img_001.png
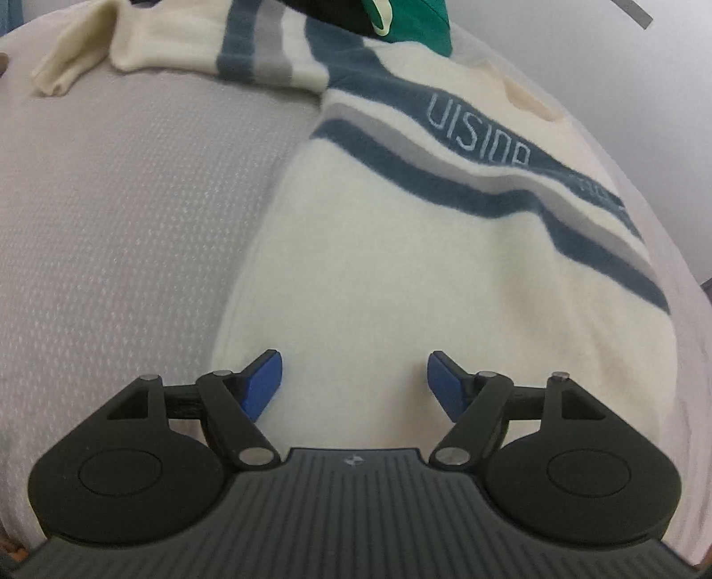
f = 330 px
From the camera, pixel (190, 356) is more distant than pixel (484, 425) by 0.088 metres.
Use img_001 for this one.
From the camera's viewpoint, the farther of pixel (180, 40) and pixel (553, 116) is pixel (553, 116).
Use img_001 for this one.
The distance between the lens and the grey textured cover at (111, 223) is 0.179 metres.
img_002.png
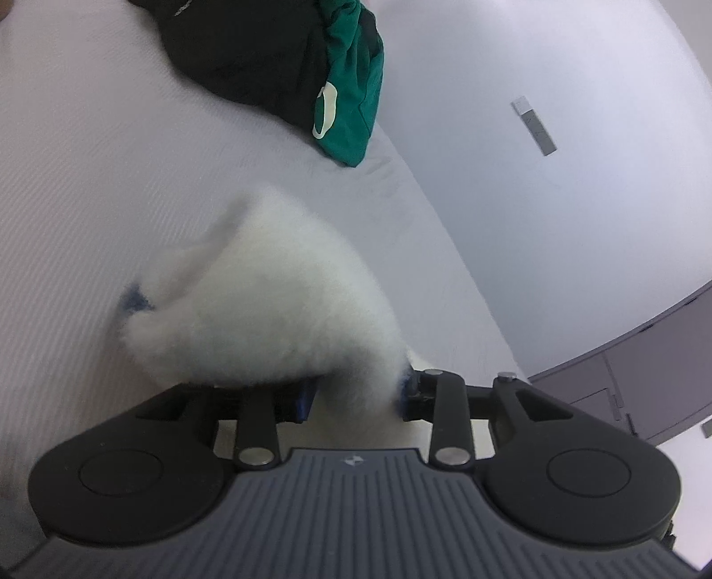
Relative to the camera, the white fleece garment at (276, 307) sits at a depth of 0.099 metres.
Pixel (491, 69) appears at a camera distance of 1.423 metres.
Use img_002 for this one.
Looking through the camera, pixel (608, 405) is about 1.392 metres away.
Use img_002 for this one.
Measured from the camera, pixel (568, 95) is 1.327 metres away.
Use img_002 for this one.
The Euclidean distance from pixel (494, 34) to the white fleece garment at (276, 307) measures 1.991 metres.
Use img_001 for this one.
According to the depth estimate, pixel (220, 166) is 0.229 metres from the camera.
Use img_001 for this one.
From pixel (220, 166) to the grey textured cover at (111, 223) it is 0.093 metres.
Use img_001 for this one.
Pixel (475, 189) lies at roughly 0.277 metres from the camera.
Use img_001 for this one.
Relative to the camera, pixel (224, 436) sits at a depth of 0.067 metres.
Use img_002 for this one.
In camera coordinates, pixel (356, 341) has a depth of 0.101 metres.
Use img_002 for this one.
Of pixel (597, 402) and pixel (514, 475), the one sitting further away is pixel (597, 402).
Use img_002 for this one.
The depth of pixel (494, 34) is 1.325 metres.
